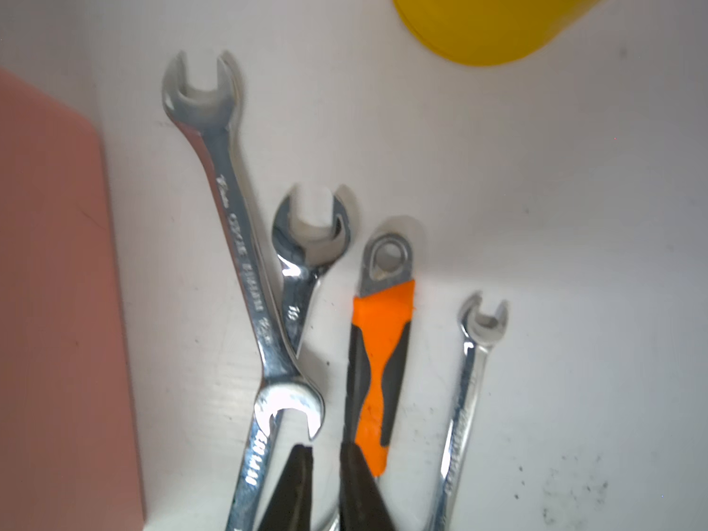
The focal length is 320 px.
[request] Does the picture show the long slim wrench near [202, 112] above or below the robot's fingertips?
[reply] The long slim wrench near [202, 112] appears above the robot's fingertips in the picture.
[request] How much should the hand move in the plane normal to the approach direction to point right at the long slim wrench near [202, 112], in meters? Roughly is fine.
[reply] It's 0.05 meters to the left and 0.09 meters up.
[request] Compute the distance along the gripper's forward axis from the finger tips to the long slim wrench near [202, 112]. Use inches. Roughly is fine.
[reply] I'd say 4 inches.
